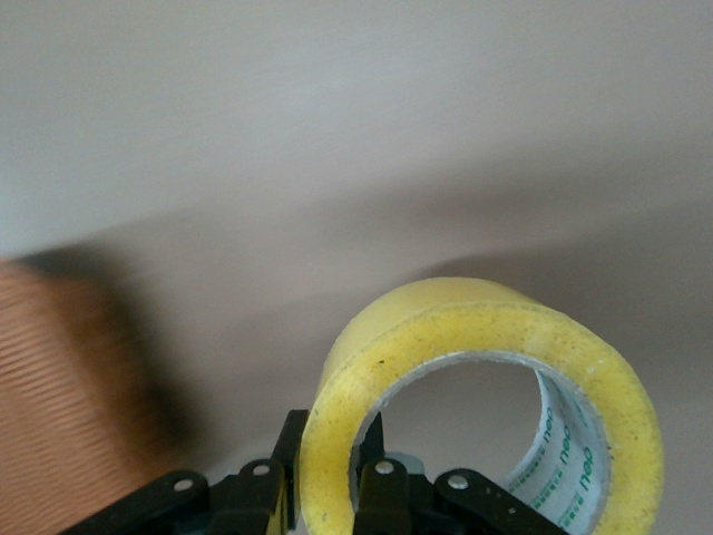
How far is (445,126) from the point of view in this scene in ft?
0.701

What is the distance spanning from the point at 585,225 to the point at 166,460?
0.880 feet

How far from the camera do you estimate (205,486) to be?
0.112 meters

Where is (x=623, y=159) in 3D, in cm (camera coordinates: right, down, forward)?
(12.8, -5.4, 20.7)

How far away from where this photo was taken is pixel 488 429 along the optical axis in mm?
262

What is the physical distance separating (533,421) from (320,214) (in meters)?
0.174

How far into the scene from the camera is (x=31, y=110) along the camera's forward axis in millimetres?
238

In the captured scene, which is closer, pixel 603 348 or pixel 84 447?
pixel 603 348

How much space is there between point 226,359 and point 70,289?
93 mm

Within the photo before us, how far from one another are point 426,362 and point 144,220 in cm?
20.1

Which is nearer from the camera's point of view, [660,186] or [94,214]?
[660,186]

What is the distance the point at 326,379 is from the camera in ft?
0.428

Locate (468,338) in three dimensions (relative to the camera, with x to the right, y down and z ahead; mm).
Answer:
(28, 17, 113)

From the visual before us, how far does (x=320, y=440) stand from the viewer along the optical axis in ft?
0.400

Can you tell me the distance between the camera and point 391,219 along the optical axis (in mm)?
231

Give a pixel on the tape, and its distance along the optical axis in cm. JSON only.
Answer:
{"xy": [468, 323], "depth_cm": 11.2}

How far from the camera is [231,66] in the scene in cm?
21.8
